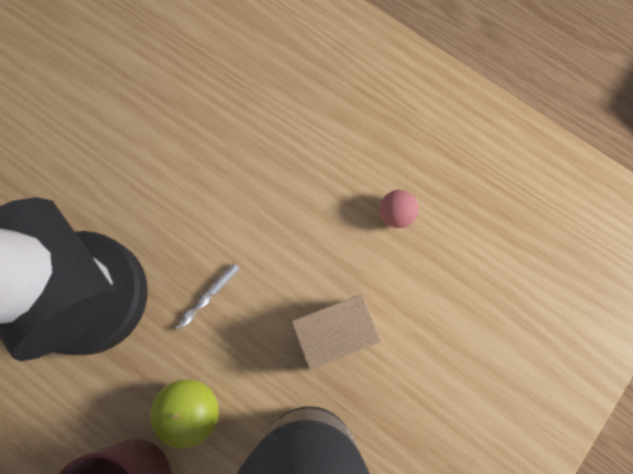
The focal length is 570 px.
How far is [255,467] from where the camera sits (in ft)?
1.05

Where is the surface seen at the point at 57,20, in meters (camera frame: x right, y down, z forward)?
(-0.296, -0.247, 0.658)

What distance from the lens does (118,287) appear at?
554mm

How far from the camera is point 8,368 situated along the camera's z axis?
571 mm

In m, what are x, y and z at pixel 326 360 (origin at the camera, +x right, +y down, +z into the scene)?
(0.009, 0.113, 0.522)

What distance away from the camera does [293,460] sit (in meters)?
0.31

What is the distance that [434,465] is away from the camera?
1.800ft

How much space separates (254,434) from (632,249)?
17.06 inches

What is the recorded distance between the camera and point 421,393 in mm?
564

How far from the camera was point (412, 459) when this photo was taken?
550 millimetres

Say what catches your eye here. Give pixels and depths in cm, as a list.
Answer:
- box (335,331): 52.8 cm
- ball (398,208): 56.6 cm

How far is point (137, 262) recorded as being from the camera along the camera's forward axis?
576 mm
